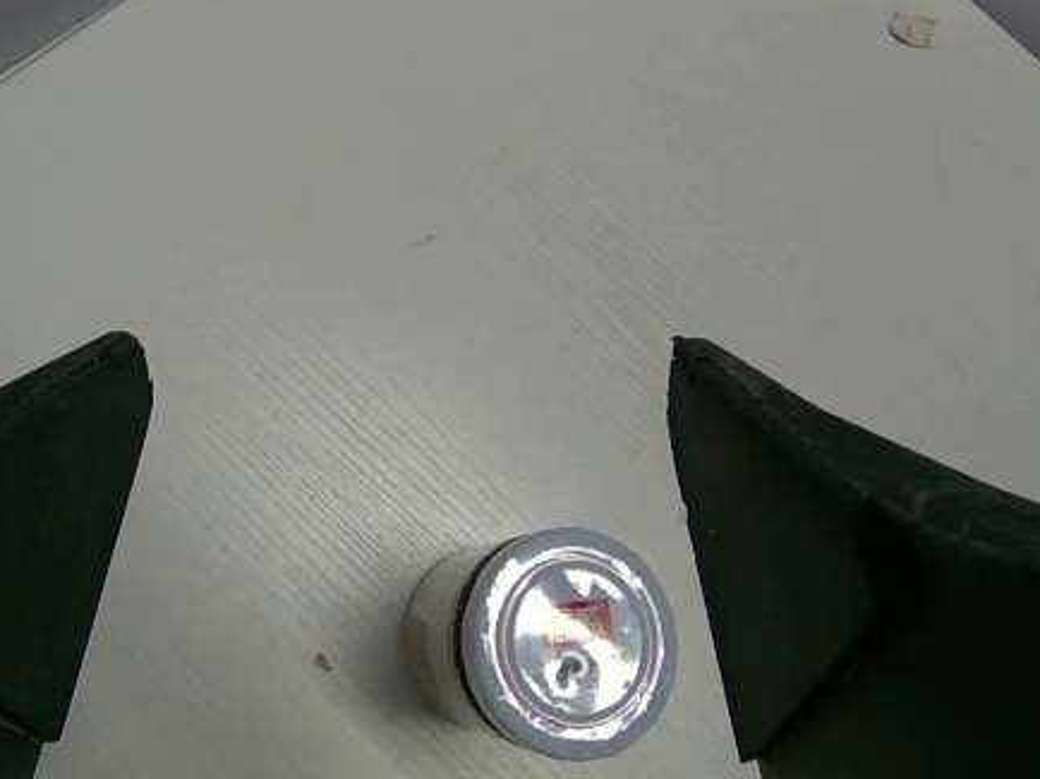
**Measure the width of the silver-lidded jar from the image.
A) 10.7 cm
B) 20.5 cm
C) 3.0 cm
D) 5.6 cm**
D

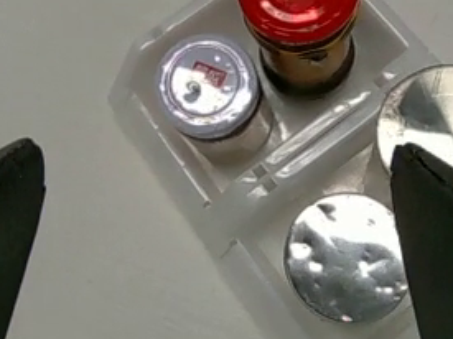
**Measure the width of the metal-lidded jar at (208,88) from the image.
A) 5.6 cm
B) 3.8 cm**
A

